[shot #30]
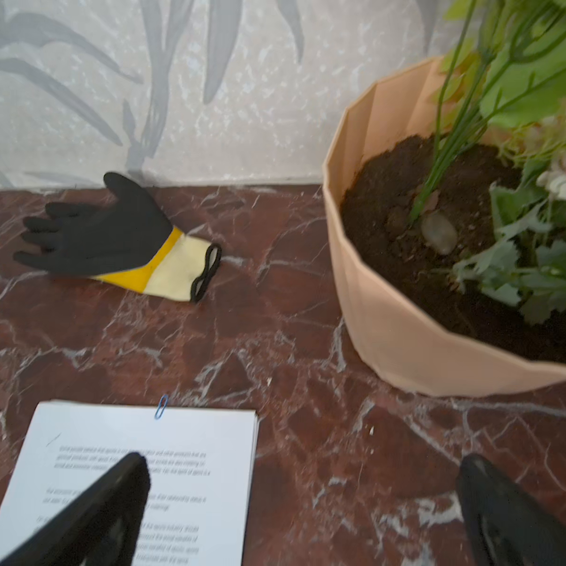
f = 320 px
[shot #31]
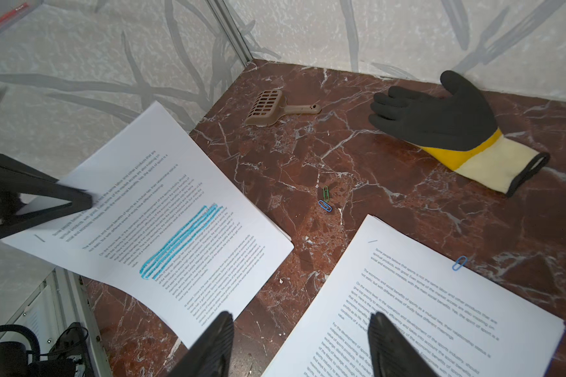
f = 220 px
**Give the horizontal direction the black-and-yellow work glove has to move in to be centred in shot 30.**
right

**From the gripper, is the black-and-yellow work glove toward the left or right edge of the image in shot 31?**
right

